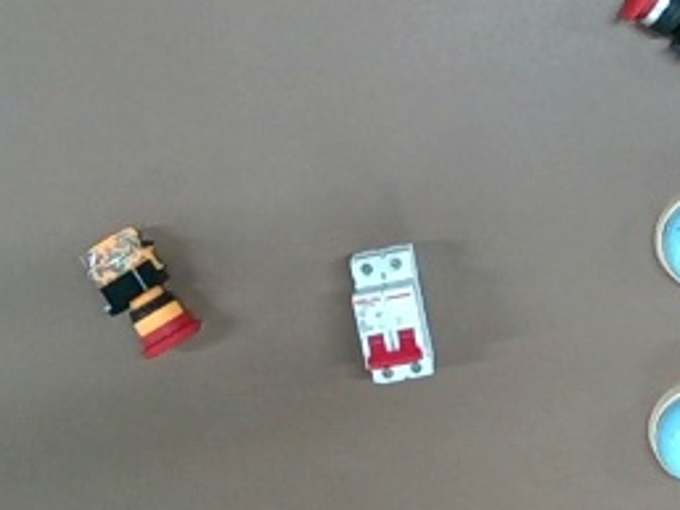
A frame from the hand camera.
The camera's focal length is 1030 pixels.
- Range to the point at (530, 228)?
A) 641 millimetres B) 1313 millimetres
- A
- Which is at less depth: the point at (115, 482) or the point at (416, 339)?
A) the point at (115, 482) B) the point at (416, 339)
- B
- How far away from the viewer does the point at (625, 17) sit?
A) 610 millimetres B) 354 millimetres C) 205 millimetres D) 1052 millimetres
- A
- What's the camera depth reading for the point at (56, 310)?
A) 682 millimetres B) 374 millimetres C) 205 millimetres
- A
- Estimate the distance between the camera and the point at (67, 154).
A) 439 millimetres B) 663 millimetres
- B
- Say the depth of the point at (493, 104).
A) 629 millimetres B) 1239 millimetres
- A
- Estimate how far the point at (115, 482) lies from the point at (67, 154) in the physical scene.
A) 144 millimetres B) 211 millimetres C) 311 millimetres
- B
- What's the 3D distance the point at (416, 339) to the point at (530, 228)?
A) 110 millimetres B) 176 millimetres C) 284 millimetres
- A
